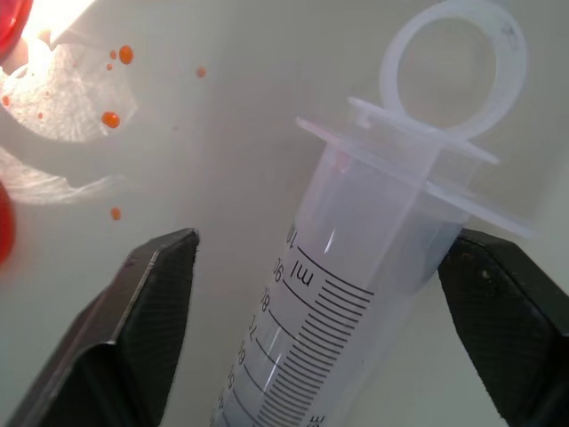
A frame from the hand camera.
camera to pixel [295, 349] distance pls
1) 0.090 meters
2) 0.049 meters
1
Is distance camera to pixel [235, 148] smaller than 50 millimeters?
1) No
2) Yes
1
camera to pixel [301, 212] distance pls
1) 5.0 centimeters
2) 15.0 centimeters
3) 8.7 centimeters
3
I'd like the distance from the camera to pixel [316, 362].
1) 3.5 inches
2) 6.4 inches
1
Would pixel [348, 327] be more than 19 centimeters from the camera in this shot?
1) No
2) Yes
1
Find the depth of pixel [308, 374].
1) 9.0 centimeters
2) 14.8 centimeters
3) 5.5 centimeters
1
